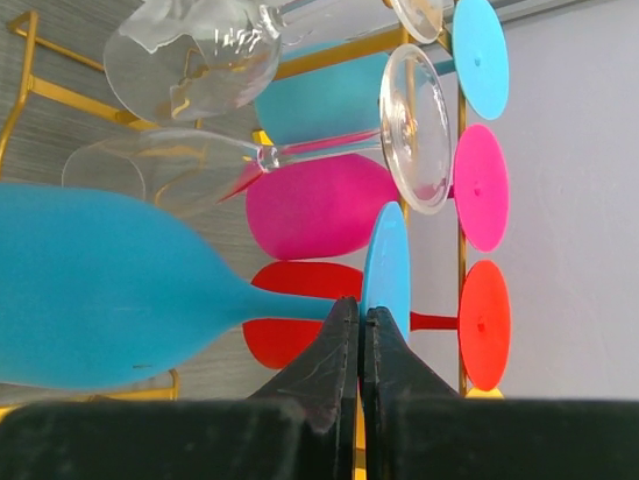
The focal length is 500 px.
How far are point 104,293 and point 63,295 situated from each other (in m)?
0.013

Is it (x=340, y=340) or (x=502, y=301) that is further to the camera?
(x=502, y=301)

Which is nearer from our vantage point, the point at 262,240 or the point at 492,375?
the point at 492,375

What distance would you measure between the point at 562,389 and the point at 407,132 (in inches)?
14.78

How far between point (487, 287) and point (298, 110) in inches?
7.01

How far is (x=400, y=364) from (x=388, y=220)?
75 mm

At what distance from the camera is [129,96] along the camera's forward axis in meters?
0.300

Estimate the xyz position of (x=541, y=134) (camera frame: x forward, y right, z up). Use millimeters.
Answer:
(502, 231, 110)

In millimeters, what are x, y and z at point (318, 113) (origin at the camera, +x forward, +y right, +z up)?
(352, 0, 87)

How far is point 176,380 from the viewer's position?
50.1cm

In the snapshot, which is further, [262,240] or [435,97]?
[262,240]

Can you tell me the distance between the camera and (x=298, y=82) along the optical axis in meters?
0.348

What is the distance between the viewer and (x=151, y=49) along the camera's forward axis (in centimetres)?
27.7

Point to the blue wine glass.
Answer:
(50, 283)

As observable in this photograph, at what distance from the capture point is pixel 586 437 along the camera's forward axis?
31mm

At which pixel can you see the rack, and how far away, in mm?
(28, 82), 386 mm

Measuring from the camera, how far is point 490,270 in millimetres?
289

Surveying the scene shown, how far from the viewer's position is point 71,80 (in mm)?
455

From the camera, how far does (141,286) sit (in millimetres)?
170
